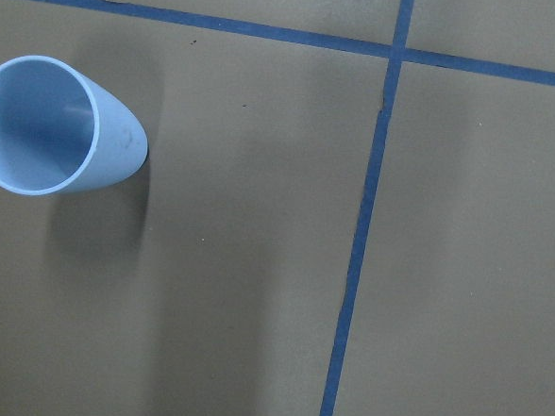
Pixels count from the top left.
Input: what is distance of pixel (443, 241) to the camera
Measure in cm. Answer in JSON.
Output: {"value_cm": 33.4}
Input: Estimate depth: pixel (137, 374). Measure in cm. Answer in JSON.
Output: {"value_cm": 35.6}
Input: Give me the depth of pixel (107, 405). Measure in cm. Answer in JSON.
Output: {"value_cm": 35.8}
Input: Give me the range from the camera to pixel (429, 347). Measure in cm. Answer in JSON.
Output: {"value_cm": 33.6}
